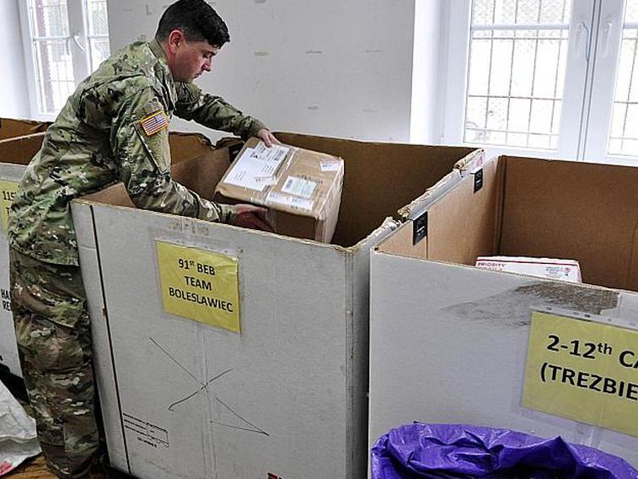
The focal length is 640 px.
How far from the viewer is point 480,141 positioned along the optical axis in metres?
2.62

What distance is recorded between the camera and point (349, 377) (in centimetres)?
128

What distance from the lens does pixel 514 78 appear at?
2.48 meters

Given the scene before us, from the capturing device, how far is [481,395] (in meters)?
1.11

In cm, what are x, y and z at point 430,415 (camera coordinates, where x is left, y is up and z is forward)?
(-20, -32, 117)

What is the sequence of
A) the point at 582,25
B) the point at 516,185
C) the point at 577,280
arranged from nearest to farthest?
the point at 577,280
the point at 516,185
the point at 582,25

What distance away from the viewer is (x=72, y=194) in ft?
5.29

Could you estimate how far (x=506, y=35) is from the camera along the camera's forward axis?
2448 mm

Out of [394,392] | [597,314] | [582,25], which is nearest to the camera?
[597,314]

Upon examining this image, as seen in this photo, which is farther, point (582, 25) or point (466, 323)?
point (582, 25)

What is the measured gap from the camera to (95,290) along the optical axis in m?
1.63

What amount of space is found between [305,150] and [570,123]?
1092 millimetres

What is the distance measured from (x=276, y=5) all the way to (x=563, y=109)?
1191 mm

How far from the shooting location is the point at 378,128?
2.48 metres

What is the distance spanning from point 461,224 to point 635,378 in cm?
70

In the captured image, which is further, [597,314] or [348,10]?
[348,10]

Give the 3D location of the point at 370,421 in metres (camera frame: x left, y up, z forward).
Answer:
(-0.10, -0.36, 1.26)

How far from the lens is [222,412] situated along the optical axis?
152 cm

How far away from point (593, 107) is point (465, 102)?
48 cm

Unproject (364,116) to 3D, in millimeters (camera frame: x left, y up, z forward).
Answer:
(-178, 479, 2508)

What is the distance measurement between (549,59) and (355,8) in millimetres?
751

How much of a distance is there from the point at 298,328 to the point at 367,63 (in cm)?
143
